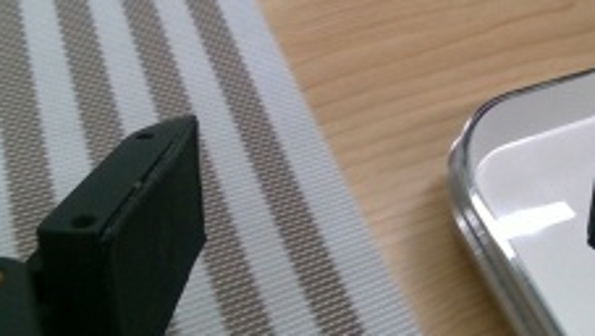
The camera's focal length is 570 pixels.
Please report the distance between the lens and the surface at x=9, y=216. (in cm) 16.6 cm
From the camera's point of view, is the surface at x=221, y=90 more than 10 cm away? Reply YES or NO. YES
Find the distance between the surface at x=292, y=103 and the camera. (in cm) 19.6 cm
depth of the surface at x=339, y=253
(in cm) 16.8 cm
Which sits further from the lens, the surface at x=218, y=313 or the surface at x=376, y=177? the surface at x=376, y=177
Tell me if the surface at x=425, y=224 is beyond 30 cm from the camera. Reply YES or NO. NO
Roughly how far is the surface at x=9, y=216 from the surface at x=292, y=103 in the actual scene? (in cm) 9.0 cm
